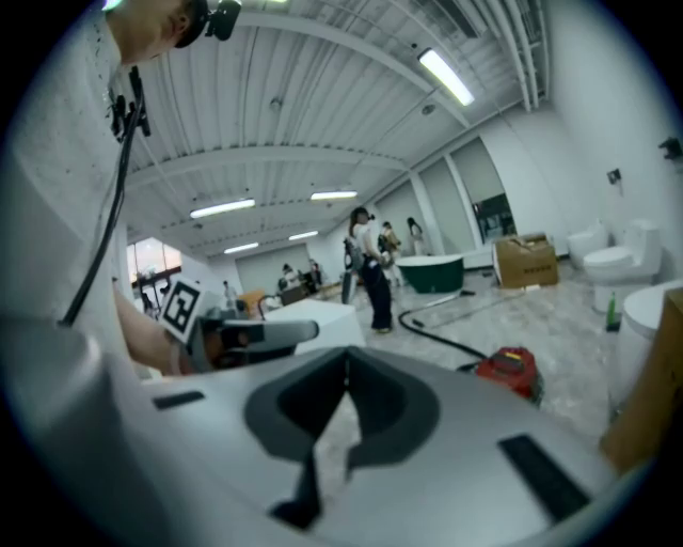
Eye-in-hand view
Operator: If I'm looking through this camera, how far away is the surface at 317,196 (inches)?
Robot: 128.6 inches.
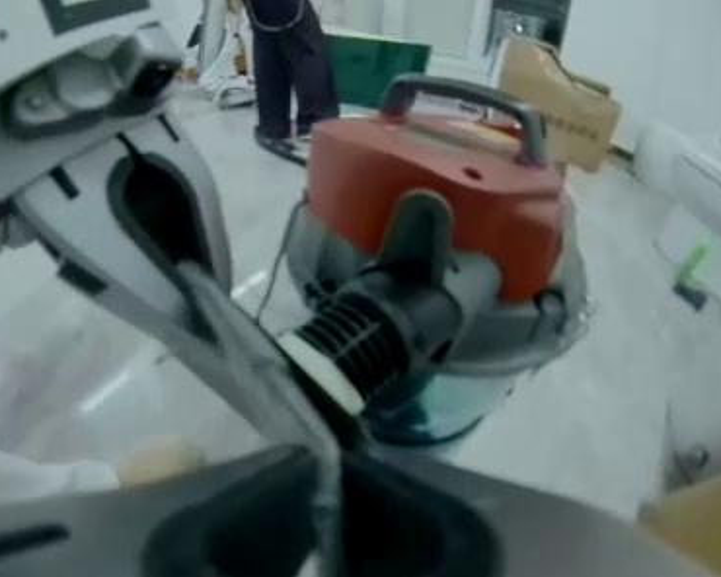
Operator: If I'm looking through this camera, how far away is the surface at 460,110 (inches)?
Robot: 92.3 inches.
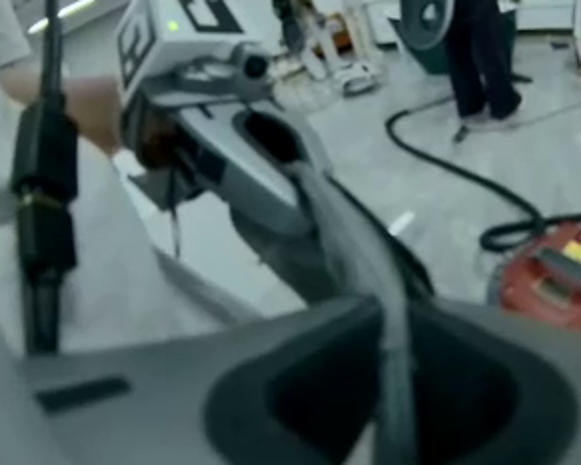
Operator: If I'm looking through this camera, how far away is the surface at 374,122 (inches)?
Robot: 80.4 inches.
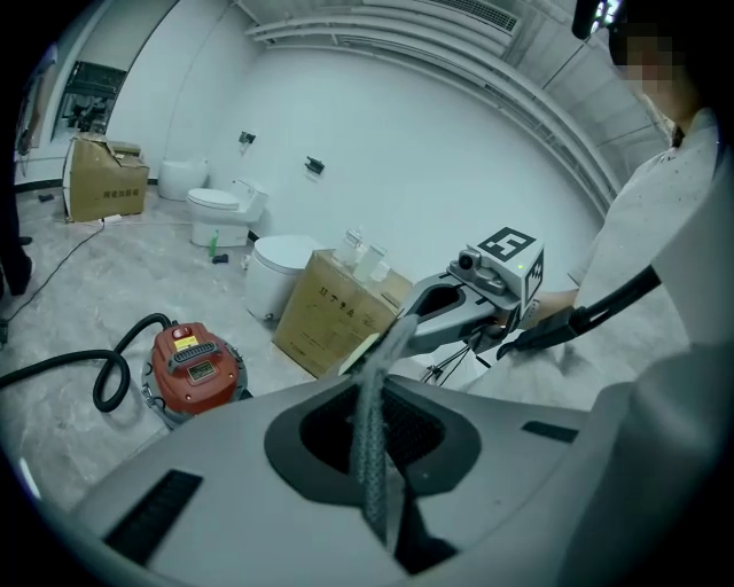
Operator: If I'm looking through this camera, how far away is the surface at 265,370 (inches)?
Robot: 32.0 inches.
